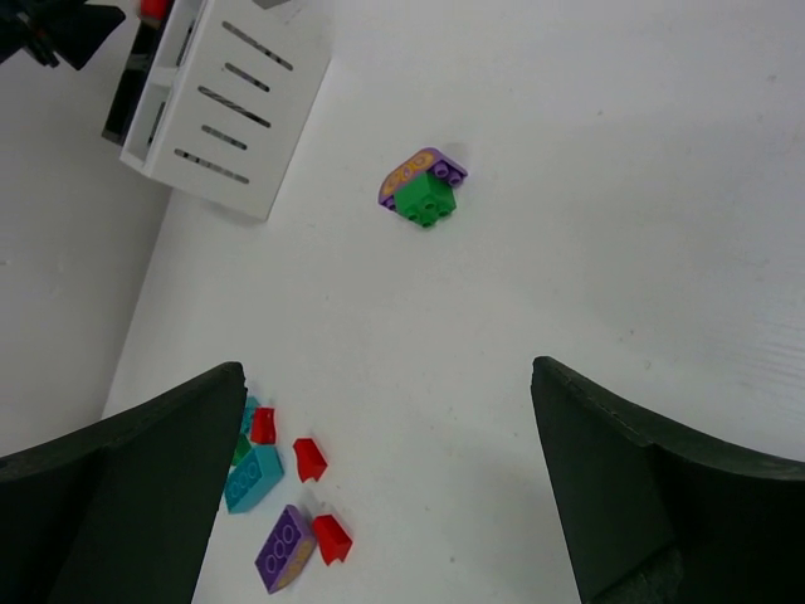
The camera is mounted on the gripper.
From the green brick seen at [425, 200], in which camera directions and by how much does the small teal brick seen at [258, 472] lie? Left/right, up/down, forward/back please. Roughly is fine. left: 0.14 meters / down: 0.22 meters / forward: 0.08 meters
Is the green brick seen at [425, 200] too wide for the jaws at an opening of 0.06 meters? no
